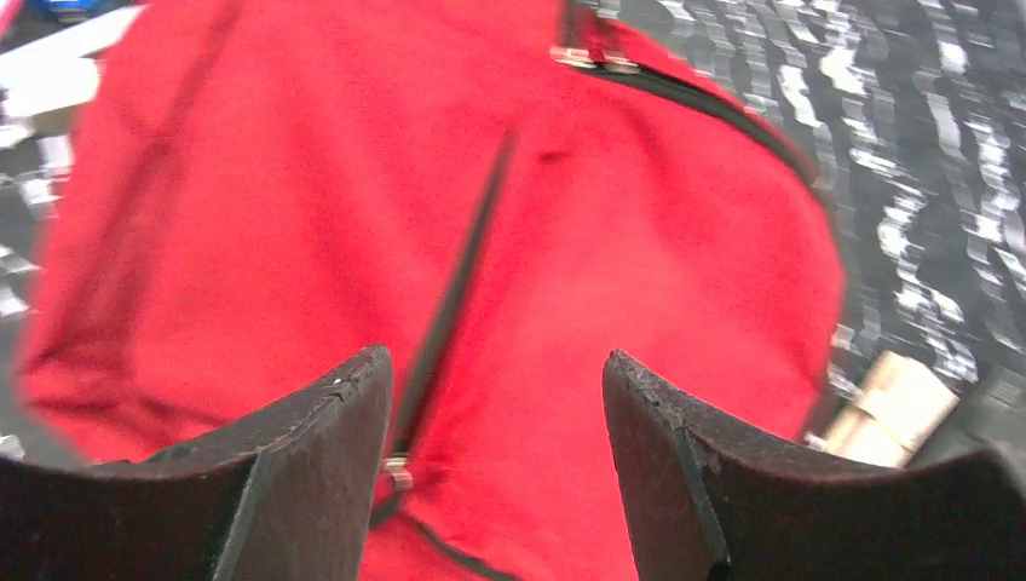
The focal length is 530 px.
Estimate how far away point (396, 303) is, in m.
0.26
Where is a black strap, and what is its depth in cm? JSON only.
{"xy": [428, 360], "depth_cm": 25.7}
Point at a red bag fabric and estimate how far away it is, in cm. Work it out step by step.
Position in the image: (293, 126)
Edge pixels: (81, 123), (790, 436)
Span in pixels = √((790 − 81)² + (436 − 123)²) = 775 px
Physical span ≈ 40.4 cm
Distance = focal length × physical span / span in pixels = 530 × 40.4 / 775 = 27.6 cm
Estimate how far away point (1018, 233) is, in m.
0.47
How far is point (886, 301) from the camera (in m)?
0.43
